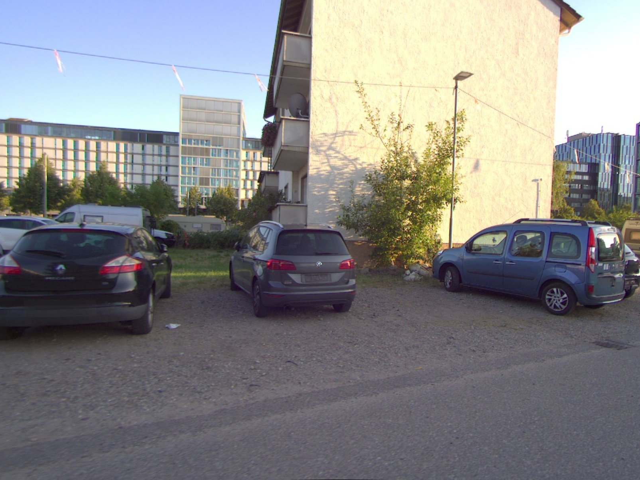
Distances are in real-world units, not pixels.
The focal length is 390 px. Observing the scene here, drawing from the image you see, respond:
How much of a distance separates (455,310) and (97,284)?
5828mm

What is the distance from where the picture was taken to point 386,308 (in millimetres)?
7403

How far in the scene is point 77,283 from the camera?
4.85 m

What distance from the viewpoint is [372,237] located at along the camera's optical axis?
12666 millimetres

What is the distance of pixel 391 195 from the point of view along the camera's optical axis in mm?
12261

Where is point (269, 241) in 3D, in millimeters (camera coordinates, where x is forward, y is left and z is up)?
(6467, 813, -13)

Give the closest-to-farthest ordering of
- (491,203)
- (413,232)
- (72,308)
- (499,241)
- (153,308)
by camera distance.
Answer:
(72,308) → (153,308) → (499,241) → (413,232) → (491,203)

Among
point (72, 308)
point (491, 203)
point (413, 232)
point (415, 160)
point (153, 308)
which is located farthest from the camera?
point (491, 203)

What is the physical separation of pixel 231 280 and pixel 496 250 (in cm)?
605

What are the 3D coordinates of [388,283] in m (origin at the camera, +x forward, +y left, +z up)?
(10.32, -1.82, -1.10)

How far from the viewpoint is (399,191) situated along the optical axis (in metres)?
14.1

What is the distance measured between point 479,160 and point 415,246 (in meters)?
4.39

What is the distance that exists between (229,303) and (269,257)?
1.71 metres

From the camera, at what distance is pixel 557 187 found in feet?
103

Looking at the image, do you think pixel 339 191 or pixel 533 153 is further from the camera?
pixel 533 153

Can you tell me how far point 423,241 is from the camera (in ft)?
46.7

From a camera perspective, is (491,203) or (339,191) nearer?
(339,191)

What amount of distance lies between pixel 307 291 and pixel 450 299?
12.4ft

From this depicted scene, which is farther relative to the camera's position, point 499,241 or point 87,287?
point 499,241

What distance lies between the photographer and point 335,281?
21.6 ft

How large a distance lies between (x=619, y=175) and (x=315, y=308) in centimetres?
1569

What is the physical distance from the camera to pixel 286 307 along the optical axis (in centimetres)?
698

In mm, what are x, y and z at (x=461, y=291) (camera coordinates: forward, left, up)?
(9460, -3470, -1199)
